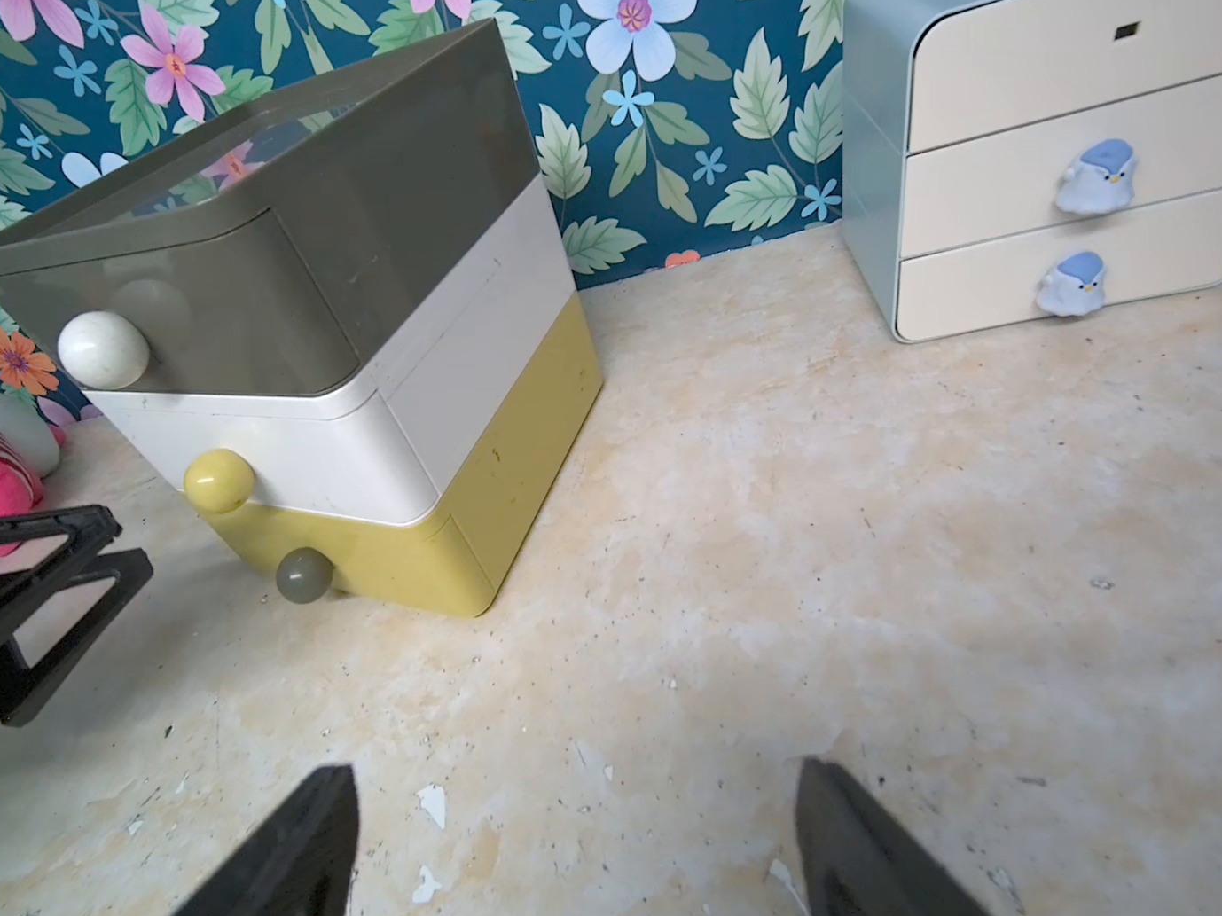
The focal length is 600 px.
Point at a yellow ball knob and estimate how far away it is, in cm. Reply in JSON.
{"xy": [222, 476], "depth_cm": 28.0}
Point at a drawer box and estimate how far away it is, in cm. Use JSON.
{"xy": [1173, 246], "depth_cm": 31.8}
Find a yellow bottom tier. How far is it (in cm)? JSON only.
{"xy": [434, 565], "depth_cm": 28.9}
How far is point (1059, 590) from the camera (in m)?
0.24
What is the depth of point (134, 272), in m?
0.22
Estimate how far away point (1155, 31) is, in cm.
26.2
